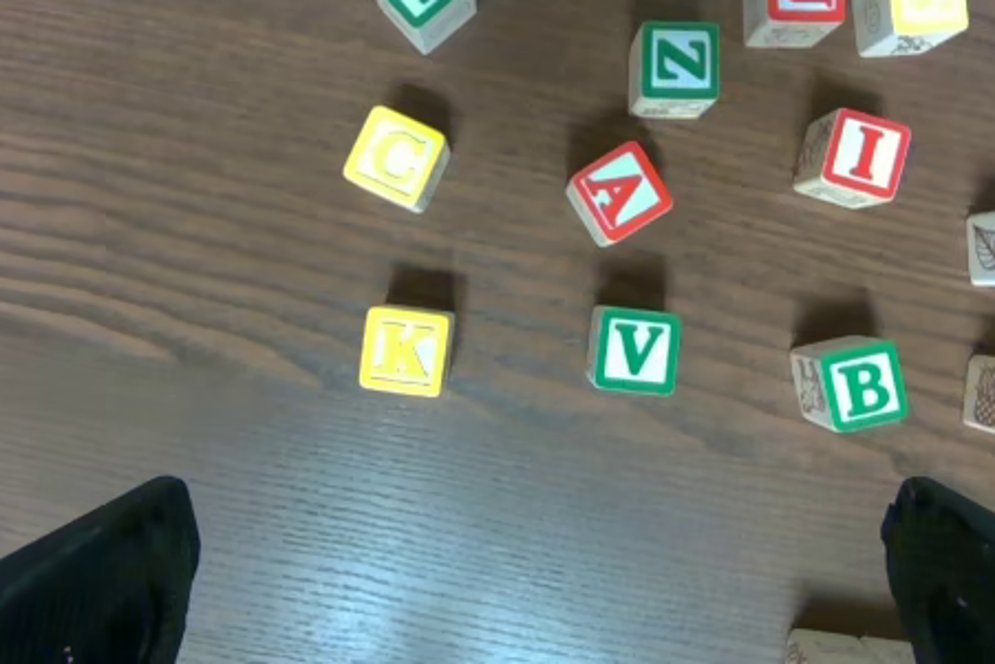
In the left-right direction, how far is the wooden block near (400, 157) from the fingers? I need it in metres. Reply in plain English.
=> Best guess: 0.049m left.
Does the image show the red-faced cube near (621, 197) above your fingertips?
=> Yes.
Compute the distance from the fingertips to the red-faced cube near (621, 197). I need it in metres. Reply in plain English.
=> The fingertips are 0.185m from the red-faced cube near (621, 197).
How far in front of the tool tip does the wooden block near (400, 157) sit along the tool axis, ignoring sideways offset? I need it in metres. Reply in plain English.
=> The wooden block near (400, 157) is 0.185m ahead.
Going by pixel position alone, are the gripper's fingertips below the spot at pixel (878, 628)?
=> No.
